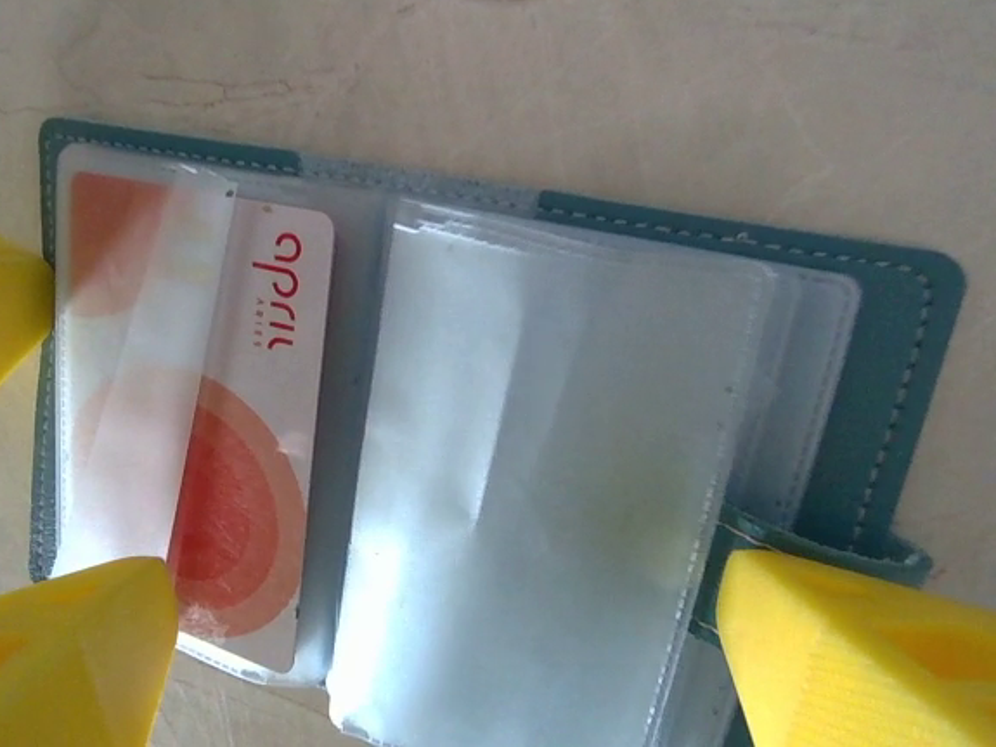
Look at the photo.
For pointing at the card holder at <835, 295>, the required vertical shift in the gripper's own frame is up.
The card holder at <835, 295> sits 70mm from the gripper's fingertips.
